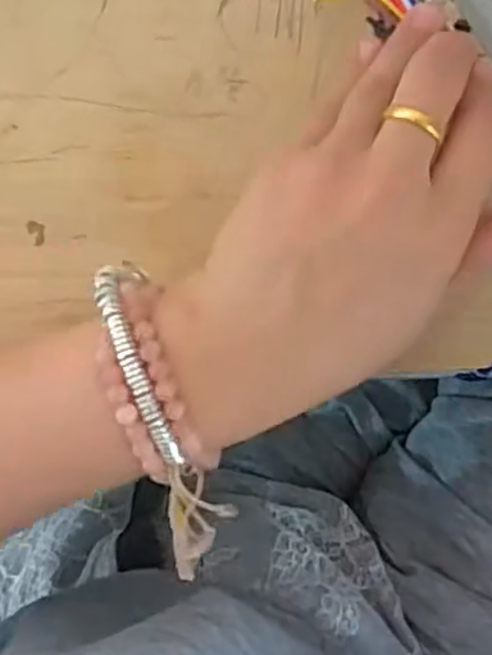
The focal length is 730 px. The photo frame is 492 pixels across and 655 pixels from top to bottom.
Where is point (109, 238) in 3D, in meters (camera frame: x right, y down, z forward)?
(-0.050, -0.034, 0.274)

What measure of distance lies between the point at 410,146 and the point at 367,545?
283 mm

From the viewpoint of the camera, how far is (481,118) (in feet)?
0.715

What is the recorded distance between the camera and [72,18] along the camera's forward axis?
262mm

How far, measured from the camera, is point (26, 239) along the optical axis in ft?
0.914

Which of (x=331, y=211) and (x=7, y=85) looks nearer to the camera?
(x=331, y=211)

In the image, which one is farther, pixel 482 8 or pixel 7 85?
pixel 7 85

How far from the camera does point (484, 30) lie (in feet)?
0.802

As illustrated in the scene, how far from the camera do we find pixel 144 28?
26.1cm

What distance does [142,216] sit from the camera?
0.271 m

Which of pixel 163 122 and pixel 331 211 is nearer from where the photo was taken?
pixel 331 211

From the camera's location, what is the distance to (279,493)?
436 mm

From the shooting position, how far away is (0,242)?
280mm

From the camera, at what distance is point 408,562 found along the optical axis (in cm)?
42.1

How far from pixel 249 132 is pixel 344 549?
0.877 ft

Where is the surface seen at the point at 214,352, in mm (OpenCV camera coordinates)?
(-9, 7, 219)

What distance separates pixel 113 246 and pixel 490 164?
138 millimetres

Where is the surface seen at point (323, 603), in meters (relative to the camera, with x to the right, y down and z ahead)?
(0.040, 0.137, 0.379)

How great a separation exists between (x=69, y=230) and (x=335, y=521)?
0.815 ft

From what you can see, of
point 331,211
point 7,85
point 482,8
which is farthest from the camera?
point 7,85

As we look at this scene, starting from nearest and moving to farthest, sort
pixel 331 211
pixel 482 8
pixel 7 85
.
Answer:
pixel 331 211 < pixel 482 8 < pixel 7 85

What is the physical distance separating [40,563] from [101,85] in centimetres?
25.0

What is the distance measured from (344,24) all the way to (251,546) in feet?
0.861
